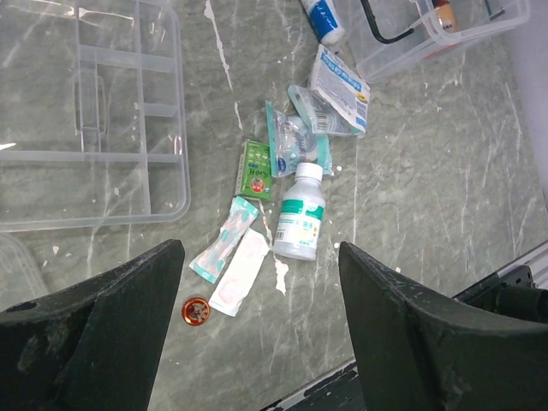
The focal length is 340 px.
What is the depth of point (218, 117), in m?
0.350
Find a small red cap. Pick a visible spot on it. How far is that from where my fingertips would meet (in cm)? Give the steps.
Where the fingertips would meet: pixel (275, 250), depth ≈ 14.9 cm
Small red cap: pixel (197, 310), depth ≈ 31.4 cm
Ahead = object depth − fingertip depth = 31.4 − 14.9 = 16.5 cm
Right of the fingertips ≈ -7.2 cm
Down from the fingertips ≈ 7.8 cm
Total distance = √(ahead² + right² + down²) = √(16.5² + (-7.2)² + 7.8²) = 19.6 cm
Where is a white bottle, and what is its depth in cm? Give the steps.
Location: (303, 205)
Opposite edges: (293, 257), (310, 162)
Size in the image = √((310 − 293)² + (257 − 162)²) = 97 px
Physical size ≈ 10.1 cm
Distance from the camera = focal length × physical size ÷ size in the image = 340 × 10.1 ÷ 97 = 35.4 cm
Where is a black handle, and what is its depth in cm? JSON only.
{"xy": [372, 20], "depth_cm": 36.0}
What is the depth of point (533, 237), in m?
0.612
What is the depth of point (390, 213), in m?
0.449
